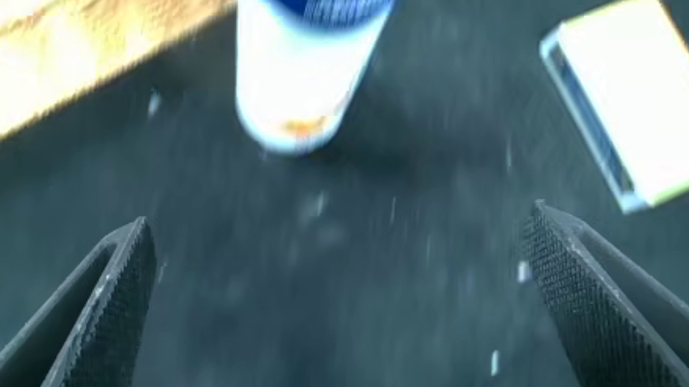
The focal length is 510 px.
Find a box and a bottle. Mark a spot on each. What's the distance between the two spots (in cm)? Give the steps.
Box: pixel (644, 99), depth ≈ 25.1 cm
Bottle: pixel (309, 44), depth ≈ 15.2 cm
Difference across the image ≈ 17.1 cm
Depth difference = 25.1 - 15.2 = 9.9 cm
Distance = sqrt(difference across the image^2 + depth difference^2) = sqrt(17.1^2 + 9.9^2) = 19.8 cm
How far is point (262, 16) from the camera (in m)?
0.149
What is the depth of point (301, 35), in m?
0.148
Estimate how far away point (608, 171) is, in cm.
25.9
